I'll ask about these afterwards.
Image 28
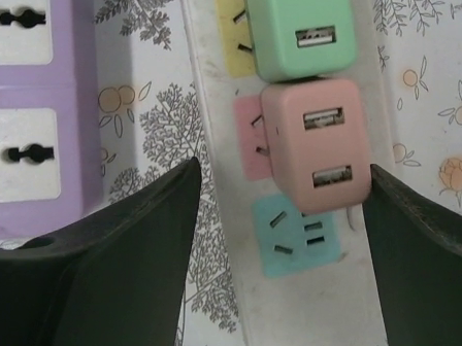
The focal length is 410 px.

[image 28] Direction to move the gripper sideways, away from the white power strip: left.
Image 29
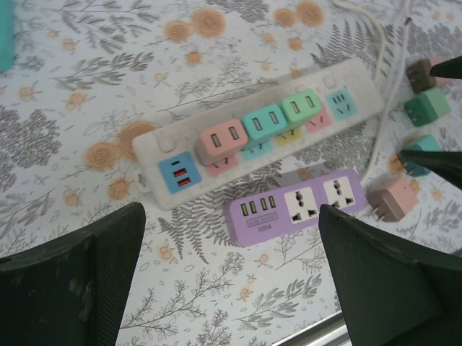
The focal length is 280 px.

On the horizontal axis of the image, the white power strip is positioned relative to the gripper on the right.
